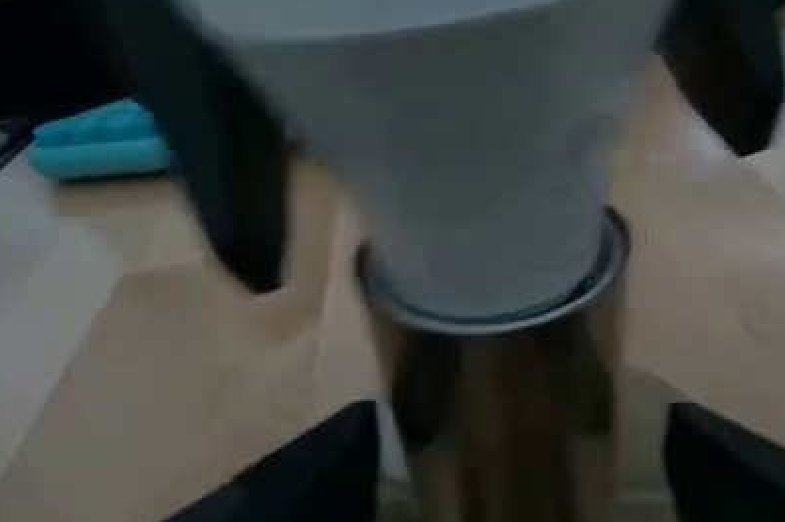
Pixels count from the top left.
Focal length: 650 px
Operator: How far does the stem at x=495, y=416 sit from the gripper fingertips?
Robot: 7 millimetres
